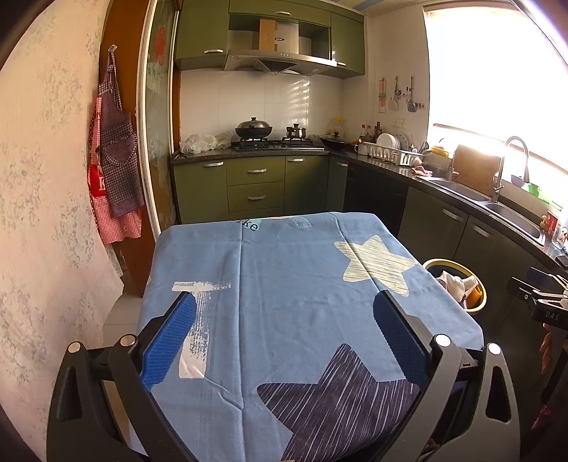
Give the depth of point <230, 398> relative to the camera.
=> About 21 cm.
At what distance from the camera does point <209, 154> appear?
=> About 147 cm.
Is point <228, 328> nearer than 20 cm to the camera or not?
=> No.
